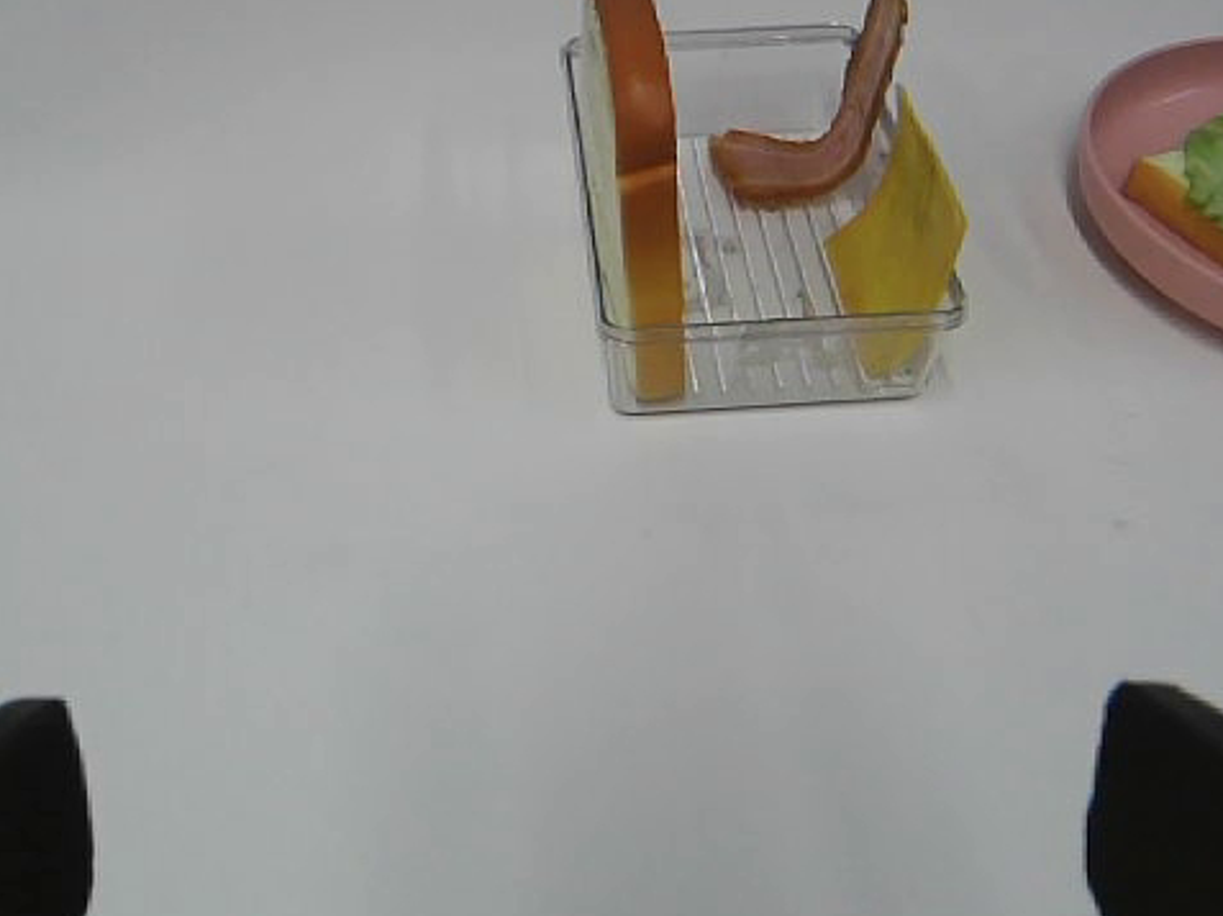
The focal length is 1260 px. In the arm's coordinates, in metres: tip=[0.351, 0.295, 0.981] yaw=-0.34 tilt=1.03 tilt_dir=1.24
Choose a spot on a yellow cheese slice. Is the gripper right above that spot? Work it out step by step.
Yellow cheese slice: at (893, 252)
Spot straight below the gripper: below the image
Offset right in the image ≈ 0.121 m
Offset up in the image ≈ 0.321 m
Image right, in the arm's axes = (cos(yaw), sin(yaw)) = (cos(-0.34), sin(-0.34)) = (0.943, -0.333)
Image up, in the arm's axes = (-sin(yaw), cos(yaw)) = (0.333, 0.943)
Move = offset right · image right + offset up · image up = 0.121 · (0.943, -0.333) + 0.321 · (0.333, 0.943) = (0.221, 0.262) m
New position = tip + move = (0.351, 0.295) + (0.221, 0.262) = (0.572, 0.557) m
Length of the move = √(0.221² + 0.262²) = 0.343 m
Lined up (within 0.02 m)? 0.343 ≥ 0.02, so no
